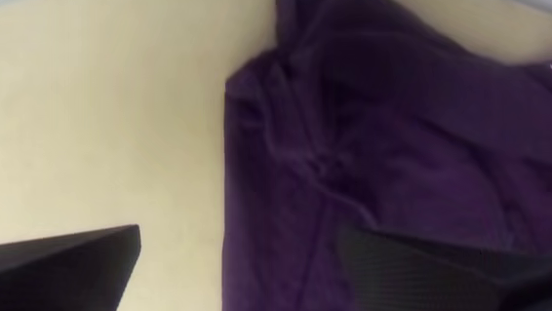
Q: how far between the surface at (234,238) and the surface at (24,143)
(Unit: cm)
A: 14.0
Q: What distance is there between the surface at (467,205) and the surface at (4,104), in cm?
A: 32.8
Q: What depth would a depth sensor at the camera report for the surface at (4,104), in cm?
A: 16.6
